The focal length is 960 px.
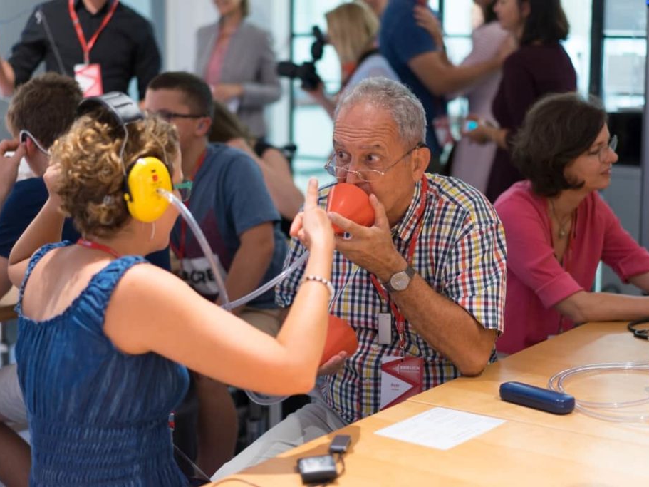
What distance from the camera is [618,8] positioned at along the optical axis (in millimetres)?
4446

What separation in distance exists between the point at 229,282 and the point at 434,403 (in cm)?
144

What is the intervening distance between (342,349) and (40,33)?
125 inches

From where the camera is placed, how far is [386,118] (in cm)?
219

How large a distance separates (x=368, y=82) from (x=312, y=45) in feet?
9.03

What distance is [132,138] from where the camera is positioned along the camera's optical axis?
1682mm

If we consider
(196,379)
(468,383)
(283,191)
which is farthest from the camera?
(283,191)

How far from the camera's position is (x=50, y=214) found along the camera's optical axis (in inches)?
89.4

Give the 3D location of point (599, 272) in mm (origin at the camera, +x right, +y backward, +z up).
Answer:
(1298, -4547, -135)

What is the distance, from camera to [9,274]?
226 centimetres

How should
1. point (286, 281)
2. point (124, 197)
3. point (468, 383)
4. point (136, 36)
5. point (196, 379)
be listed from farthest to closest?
1. point (136, 36)
2. point (196, 379)
3. point (286, 281)
4. point (468, 383)
5. point (124, 197)

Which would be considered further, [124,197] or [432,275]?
[432,275]

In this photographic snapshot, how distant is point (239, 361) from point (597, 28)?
362 cm

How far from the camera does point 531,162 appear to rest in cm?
269

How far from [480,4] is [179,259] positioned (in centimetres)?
203

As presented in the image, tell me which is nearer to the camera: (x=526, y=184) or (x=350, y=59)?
(x=526, y=184)

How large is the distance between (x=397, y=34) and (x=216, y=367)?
2864 millimetres

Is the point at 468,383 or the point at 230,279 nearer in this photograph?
the point at 468,383

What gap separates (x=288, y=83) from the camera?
7.93 meters

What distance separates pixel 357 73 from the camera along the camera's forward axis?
4265 millimetres

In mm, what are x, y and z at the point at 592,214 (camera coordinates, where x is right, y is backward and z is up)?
(784, -2818, 85)

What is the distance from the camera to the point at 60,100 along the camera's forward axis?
278cm

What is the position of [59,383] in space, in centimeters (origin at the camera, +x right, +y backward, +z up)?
(-45, -165, -24)
